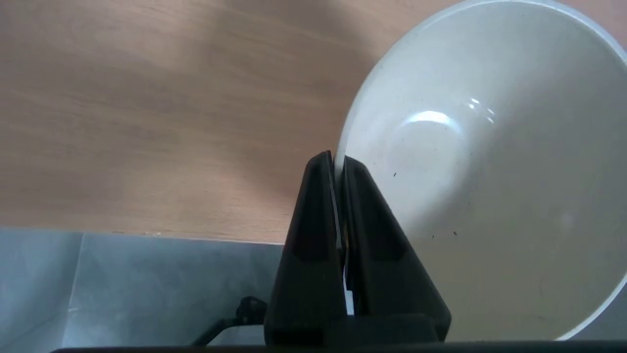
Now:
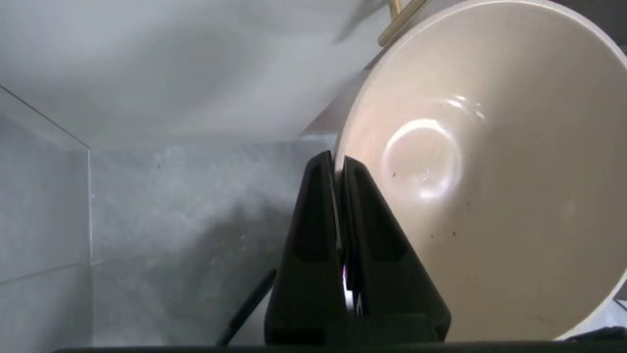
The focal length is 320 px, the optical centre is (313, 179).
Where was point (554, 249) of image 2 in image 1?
out of view
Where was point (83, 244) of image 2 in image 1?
[64, 294]
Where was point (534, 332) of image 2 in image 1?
moved
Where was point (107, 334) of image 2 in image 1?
out of view
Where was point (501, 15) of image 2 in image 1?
moved
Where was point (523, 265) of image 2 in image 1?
out of view
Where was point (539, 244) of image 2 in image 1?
out of view
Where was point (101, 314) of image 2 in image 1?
out of view
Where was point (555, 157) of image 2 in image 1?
out of view
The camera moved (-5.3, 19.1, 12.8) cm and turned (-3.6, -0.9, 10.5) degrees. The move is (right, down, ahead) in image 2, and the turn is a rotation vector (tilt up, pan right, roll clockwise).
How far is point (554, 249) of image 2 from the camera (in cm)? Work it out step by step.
Same point in image 1: out of view, so can't triangulate
Depth by eye ≈ 15.5 cm
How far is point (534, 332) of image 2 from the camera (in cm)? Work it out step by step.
Same point in image 1: it moved, so can't triangulate
Depth by eye ≈ 13.9 cm
